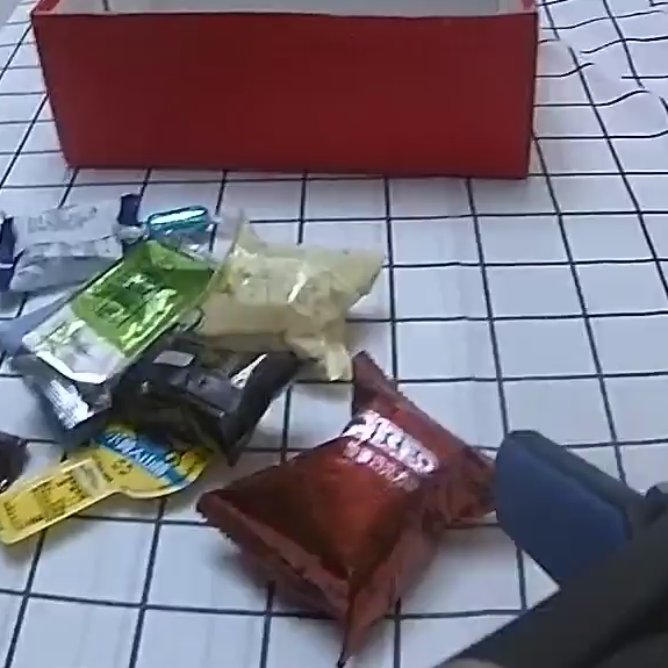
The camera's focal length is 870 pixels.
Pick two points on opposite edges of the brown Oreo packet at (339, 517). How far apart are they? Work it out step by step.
True size ≈ 7.9 cm
Edges: (276, 576), (439, 424)
Size in pixels = √((439 − 276)² + (576 − 424)²) = 223 px
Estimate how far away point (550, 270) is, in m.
0.41
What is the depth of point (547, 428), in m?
0.34
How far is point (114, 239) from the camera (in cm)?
45.3
